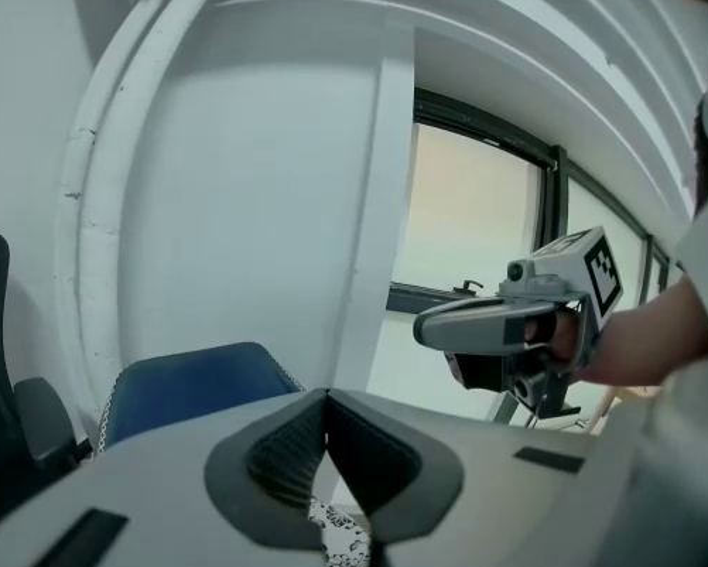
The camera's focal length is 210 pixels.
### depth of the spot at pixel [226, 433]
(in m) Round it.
around 0.06 m

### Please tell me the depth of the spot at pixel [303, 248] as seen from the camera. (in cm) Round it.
around 51 cm

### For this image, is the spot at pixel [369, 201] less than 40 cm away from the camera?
no

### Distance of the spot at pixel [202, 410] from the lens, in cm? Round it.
around 27 cm

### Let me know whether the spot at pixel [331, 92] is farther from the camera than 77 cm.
no

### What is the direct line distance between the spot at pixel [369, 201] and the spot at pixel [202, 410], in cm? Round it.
around 55 cm

